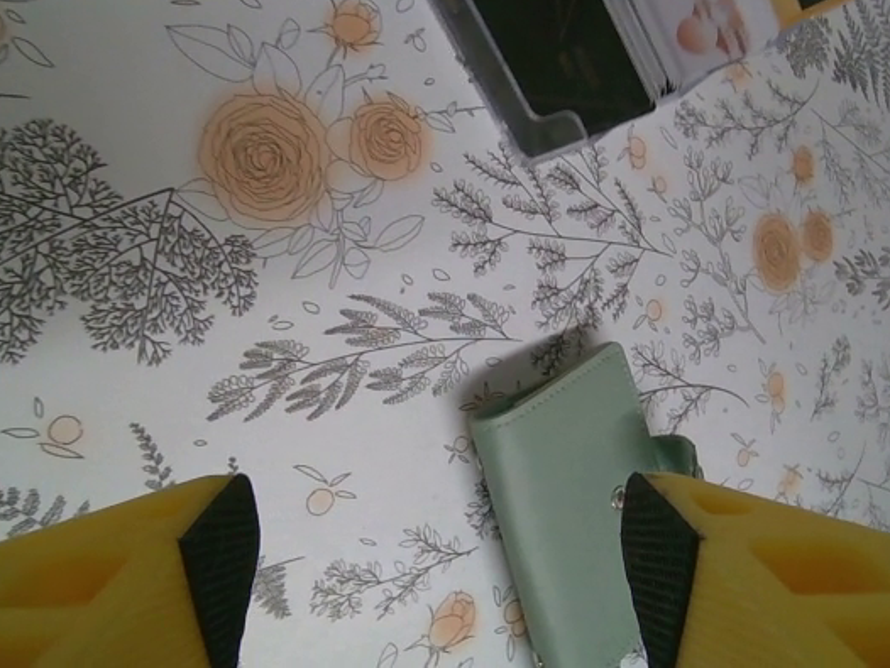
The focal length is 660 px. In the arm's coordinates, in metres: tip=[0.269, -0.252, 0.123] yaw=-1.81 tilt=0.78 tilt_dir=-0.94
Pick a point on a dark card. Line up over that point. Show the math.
Dark card: pixel (540, 0)
Where the gripper would land: (229, 426)
Gap right in the image ≈ 0.084 m
Gap up in the image ≈ 0.131 m
Image right, in the arm's axes = (cos(yaw), sin(yaw)) = (cos(-1.81), sin(-1.81)) = (-0.237, -0.972)
Image up, in the arm's axes = (-sin(yaw), cos(yaw)) = (0.972, -0.237)
Move = gap right × image right + gap up × image up = 0.084 × (-0.237, -0.972) + 0.131 × (0.972, -0.237) = (0.107, -0.113) m
New position = tip + move = (0.269, -0.252) + (0.107, -0.113) = (0.376, -0.365) m
Distance to move = √(0.107² + (-0.113)²) = 0.156 m
Lined up already (within 0.02 m)? 0.156 ≥ 0.02, so no
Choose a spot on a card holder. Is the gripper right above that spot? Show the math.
Card holder: pixel (582, 499)
Where the gripper would land: (229, 426)
Gap right in the image ≈ 0.119 m
Gap up in the image ≈ -0.033 m
Image right, in the arm's axes = (cos(yaw), sin(yaw)) = (cos(-1.81), sin(-1.81)) = (-0.237, -0.972)
Image up, in the arm's axes = (-sin(yaw), cos(yaw)) = (0.972, -0.237)
Move = gap right × image right + gap up × image up = 0.119 × (-0.237, -0.972) + (-0.033) × (0.972, -0.237) = (-0.060, -0.108) m
New position = tip + move = (0.269, -0.252) + (-0.060, -0.108) = (0.209, -0.360) m
Distance to move = √((-0.060)² + (-0.108)²) = 0.124 m
Lined up (within 0.02 m)? 0.124 ≥ 0.02, so no
